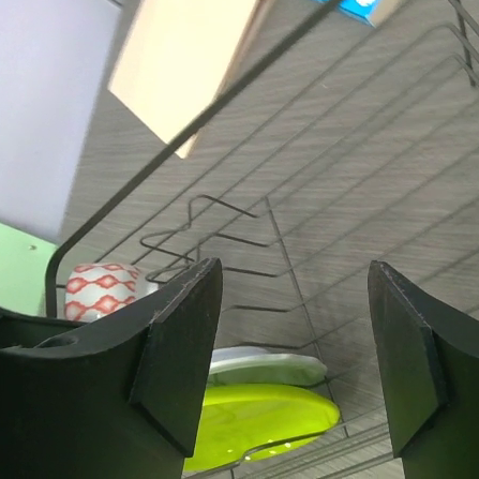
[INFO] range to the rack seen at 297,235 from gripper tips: 9 inches
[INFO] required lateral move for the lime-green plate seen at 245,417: left
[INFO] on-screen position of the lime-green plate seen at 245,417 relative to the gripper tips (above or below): below
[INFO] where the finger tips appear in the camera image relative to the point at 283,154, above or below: below
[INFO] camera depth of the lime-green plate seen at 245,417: 9 inches
